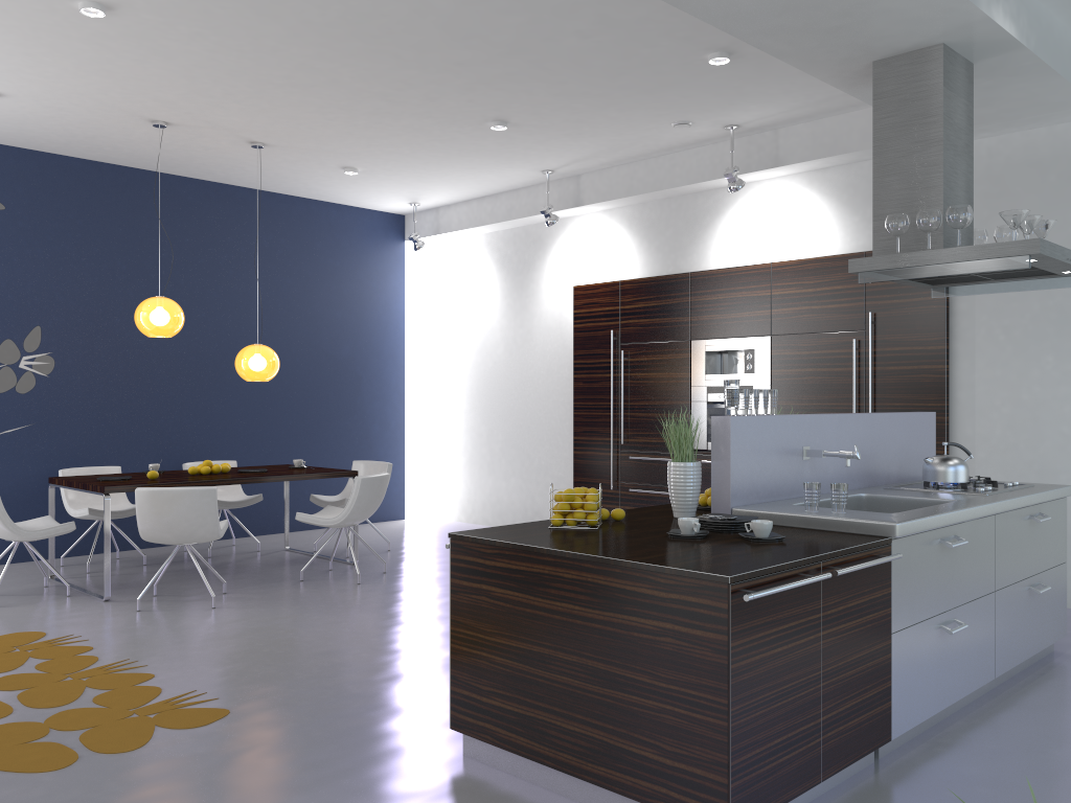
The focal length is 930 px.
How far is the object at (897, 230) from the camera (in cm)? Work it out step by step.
Endpoints: (909, 219), (896, 252)
True size ≈ 17.9 cm
Size in the image = √((909 − 896)² + (252 − 219)²) = 35 px
Depth = focal length × true size / size in the image = 930 × 17.9 / 35 = 475.6 cm
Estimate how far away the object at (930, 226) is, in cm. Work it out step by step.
Endpoints: (928, 210), (928, 249)
True size ≈ 19.8 cm
Size in the image = 249 − 210 = 39 px
Depth = focal length × true size / size in the image = 930 × 19.8 / 39 = 472.2 cm
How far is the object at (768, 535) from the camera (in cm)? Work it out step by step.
Endpoints: (738, 534), (784, 537)
True size ≈ 17.1 cm
Size in the image = √((784 − 738)² + (537 − 534)²) = 46 px
Depth = focal length × true size / size in the image = 930 × 17.1 / 46 = 345.7 cm
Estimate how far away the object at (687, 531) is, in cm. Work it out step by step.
Endpoints: (668, 531), (709, 532)
True size ≈ 15.4 cm
Size in the image = √((709 − 668)² + (532 − 531)²) = 41 px
Depth = focal length × true size / size in the image = 930 × 15.4 / 41 = 349.3 cm
